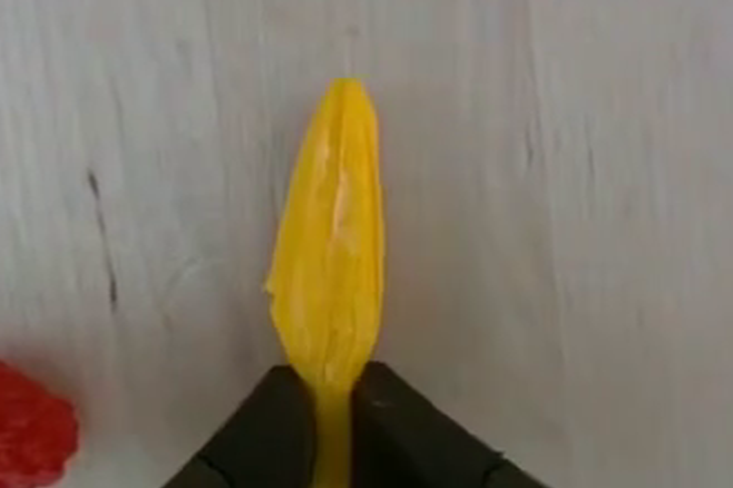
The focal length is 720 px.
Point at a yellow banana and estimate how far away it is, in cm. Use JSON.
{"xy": [326, 272], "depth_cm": 9.3}
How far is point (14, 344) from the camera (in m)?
0.10
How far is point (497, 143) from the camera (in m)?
0.10
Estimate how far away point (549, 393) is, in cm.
9.8
